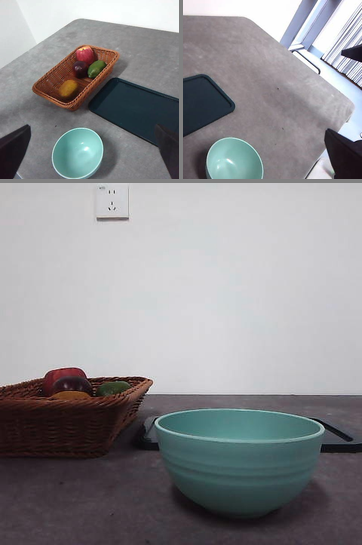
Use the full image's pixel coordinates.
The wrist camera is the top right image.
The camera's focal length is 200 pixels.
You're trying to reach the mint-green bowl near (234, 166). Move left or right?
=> left
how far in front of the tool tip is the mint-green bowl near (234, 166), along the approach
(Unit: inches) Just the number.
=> 10.2
